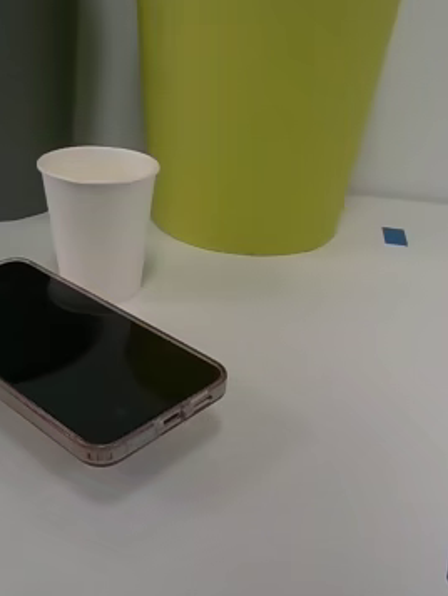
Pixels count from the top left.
### If I'm looking through this camera, how far away is the white table located at x=360, y=501? Use millimetres. A rough figure will do. Spell it out.
two hundred seventy-eight millimetres

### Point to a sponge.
sponge not visible

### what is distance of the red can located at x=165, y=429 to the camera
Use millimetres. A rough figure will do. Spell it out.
not in frame

